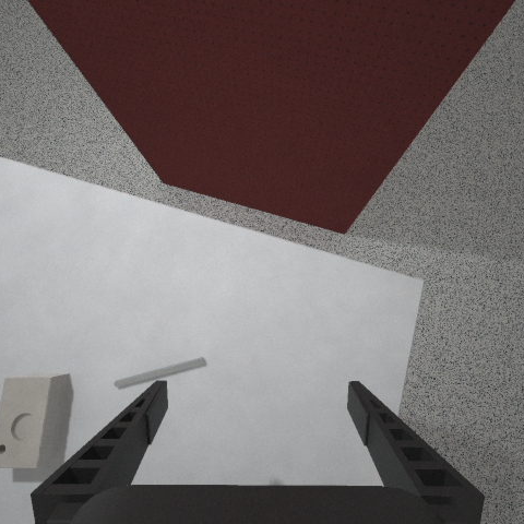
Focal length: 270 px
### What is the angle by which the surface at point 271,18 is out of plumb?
0°

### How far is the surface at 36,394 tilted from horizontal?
0°

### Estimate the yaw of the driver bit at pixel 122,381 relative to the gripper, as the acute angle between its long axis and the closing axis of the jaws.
15°

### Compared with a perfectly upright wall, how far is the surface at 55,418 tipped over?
0°

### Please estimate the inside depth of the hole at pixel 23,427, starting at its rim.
3 millimeters

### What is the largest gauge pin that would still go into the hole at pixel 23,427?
21 millimeters

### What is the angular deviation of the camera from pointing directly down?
15°

